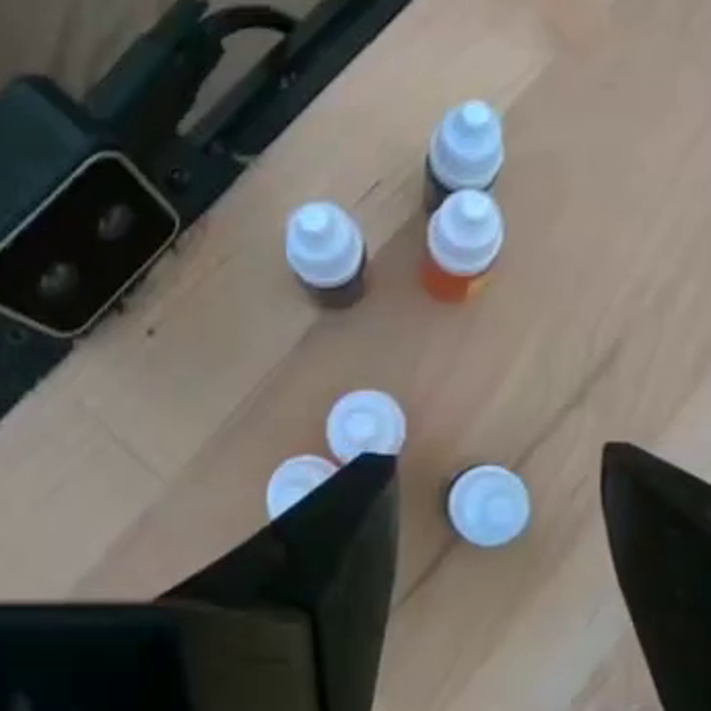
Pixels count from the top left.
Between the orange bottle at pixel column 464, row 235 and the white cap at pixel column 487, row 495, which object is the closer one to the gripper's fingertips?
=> The white cap.
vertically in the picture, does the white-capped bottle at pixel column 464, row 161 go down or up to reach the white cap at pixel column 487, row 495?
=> Down.
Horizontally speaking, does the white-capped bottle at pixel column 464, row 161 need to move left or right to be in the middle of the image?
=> Left.
